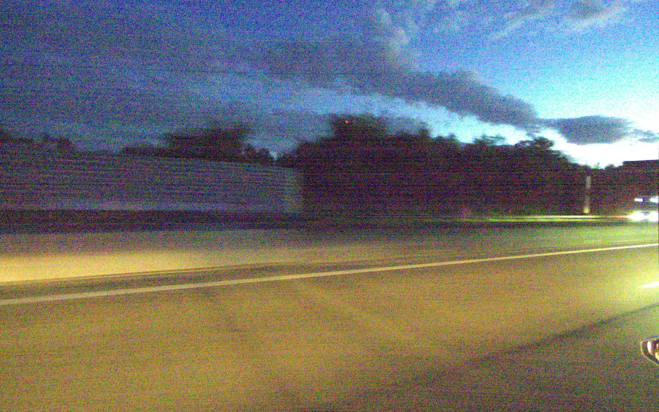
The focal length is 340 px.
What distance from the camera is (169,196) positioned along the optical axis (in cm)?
2442

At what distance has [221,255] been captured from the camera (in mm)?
7510

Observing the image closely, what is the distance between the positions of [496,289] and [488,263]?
3420 mm

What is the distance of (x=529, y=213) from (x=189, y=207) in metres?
49.5

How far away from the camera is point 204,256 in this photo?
732 cm

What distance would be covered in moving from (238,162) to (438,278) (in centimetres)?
2812

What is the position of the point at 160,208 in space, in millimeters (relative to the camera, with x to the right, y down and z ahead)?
(-12177, -6, 24034)

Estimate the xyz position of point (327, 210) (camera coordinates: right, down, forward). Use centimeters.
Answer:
(-41, 23, 3381)

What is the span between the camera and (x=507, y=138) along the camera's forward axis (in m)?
67.0

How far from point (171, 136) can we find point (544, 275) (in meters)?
36.6

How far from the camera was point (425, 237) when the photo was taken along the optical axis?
35.3 ft

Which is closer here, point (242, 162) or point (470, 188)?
point (242, 162)

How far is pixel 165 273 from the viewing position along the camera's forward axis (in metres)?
6.83

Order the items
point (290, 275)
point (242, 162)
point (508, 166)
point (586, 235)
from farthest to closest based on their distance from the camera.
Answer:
point (508, 166) → point (242, 162) → point (586, 235) → point (290, 275)

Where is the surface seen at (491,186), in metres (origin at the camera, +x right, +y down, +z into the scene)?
(23.33, -3.15, 49.44)

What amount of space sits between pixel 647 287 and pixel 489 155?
45567 mm

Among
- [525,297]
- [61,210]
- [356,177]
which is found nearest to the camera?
[525,297]

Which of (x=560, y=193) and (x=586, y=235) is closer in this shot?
(x=586, y=235)

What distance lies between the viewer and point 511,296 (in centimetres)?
589

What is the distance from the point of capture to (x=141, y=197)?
77.5 ft

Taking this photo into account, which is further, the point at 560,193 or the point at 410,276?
the point at 560,193

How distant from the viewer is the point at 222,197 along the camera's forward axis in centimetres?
2629

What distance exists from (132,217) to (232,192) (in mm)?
7071
